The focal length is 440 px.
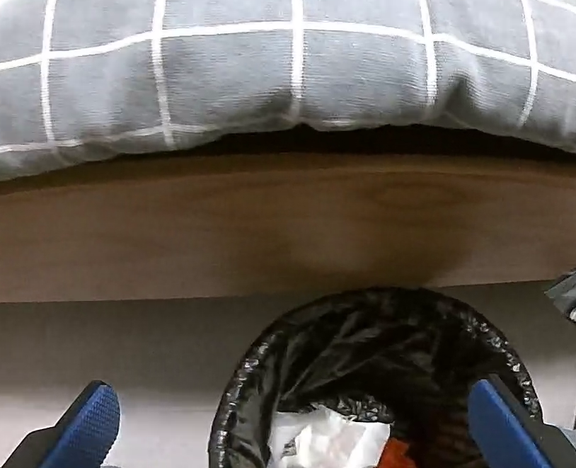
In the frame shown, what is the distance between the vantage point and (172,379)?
22.18 inches

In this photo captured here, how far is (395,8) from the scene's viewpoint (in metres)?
0.143

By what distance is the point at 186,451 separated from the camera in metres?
0.517

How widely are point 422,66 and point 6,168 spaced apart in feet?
0.581

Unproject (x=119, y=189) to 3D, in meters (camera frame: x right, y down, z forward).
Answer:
(-0.088, -0.024, 0.215)

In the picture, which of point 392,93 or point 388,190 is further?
point 388,190

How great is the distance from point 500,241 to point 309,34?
0.747ft

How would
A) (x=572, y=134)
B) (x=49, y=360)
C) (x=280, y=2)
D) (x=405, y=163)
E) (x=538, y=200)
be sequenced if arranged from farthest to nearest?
(x=49, y=360) → (x=538, y=200) → (x=405, y=163) → (x=572, y=134) → (x=280, y=2)

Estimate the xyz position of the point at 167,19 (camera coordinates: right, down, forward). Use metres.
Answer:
(-0.043, -0.078, 0.139)

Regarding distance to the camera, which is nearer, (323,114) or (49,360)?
(323,114)

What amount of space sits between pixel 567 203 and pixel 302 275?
0.661 ft

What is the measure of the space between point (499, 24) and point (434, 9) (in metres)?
0.029

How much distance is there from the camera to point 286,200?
24.0 cm

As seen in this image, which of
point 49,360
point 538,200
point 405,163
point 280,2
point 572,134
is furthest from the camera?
point 49,360

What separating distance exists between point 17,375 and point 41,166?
21.61 inches

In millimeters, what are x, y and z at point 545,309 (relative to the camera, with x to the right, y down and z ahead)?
(427, 117, 623)

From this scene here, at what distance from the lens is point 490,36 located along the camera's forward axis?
0.477 ft

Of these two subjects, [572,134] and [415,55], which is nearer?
[415,55]

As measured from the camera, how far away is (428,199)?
0.804 ft

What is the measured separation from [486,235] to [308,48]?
0.209 metres

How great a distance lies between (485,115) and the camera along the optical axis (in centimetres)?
15.7

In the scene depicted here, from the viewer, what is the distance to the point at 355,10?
0.462 ft

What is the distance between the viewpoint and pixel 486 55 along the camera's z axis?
0.146m
